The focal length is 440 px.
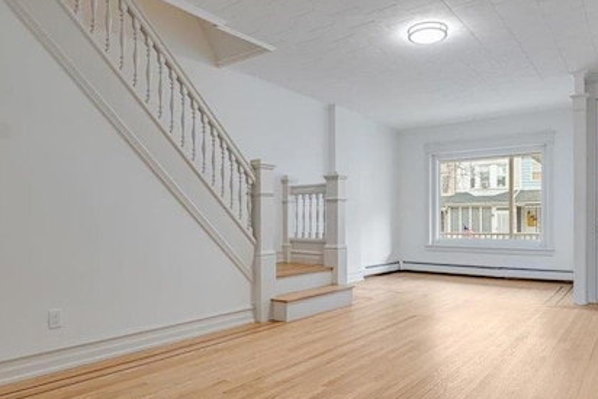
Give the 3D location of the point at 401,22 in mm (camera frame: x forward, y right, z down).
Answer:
(4057, 954, -1626)

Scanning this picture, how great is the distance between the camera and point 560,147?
268 inches

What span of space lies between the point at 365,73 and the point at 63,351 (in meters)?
4.26

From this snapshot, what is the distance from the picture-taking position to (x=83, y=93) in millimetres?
3257

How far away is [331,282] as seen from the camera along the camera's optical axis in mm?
5359

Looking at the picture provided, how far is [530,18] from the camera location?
3818 mm

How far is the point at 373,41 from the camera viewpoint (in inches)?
178

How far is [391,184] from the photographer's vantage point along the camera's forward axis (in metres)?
8.37

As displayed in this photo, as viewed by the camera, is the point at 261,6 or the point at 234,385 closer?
the point at 234,385

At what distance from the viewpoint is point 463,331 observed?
382cm

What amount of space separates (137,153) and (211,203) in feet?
2.59

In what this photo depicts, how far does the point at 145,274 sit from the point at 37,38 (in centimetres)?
177

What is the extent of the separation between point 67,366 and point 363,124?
5860 millimetres

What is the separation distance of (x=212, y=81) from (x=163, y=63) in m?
1.27

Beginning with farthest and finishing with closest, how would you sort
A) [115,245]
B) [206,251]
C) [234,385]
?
[206,251], [115,245], [234,385]

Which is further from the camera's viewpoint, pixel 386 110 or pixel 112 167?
pixel 386 110

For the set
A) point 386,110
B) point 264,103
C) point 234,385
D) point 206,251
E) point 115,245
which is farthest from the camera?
point 386,110

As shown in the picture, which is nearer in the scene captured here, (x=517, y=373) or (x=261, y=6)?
(x=517, y=373)

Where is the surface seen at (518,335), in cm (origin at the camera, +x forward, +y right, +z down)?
(364, 191, 118)

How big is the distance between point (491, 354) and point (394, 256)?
5306 mm

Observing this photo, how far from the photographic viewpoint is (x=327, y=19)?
4100mm

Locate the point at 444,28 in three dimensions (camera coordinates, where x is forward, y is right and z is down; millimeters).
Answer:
(4071, 1370, -1593)

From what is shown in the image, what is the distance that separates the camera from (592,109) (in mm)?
5095
